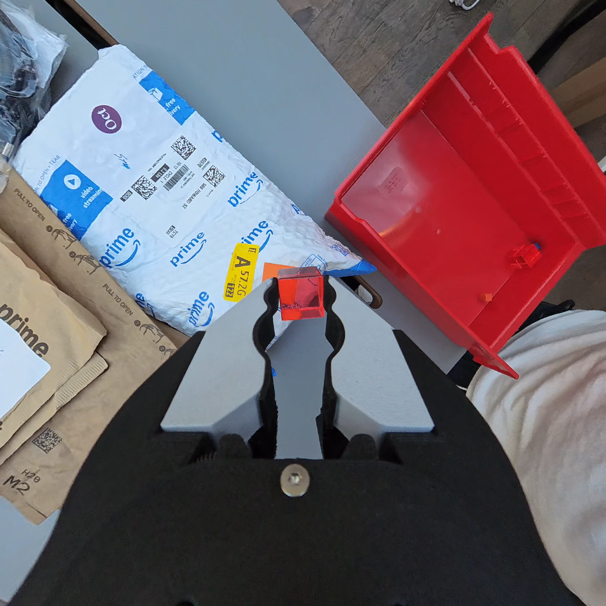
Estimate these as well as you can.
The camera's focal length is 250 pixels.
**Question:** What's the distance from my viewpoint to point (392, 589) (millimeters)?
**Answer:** 38 mm

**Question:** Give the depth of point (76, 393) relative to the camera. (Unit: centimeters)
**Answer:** 23.4 cm

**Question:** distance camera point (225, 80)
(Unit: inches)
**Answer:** 11.3 in

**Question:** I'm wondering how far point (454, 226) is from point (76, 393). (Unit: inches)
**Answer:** 18.7 in

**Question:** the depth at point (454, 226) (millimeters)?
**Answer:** 352 mm

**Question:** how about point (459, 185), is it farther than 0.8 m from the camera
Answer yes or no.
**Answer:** no

